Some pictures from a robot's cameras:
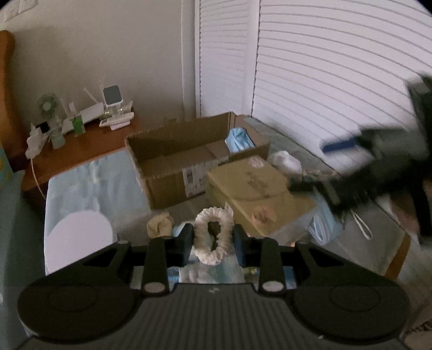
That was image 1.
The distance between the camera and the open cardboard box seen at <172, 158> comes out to 393 mm.
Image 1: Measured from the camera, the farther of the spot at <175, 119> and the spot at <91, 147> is the spot at <175, 119>.
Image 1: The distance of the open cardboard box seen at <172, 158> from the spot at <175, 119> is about 721 mm.
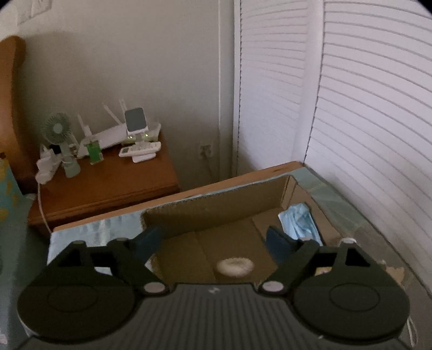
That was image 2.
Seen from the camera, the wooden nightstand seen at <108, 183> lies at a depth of 496 mm.
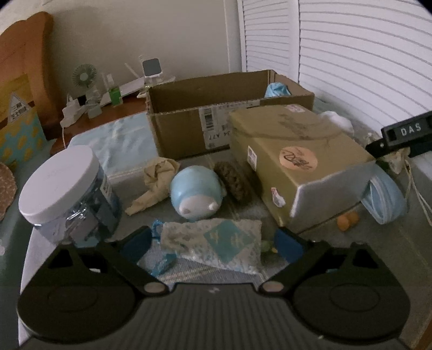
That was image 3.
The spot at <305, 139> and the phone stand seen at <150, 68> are 658 mm apart.
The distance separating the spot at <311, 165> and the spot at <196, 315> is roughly 123 mm.
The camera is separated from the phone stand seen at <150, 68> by 609 mm.
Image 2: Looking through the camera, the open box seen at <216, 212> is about 287 mm away.
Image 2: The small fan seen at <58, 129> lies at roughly 456 mm from the camera.
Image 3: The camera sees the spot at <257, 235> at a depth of 149 mm.
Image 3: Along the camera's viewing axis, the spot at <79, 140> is 349 mm out.
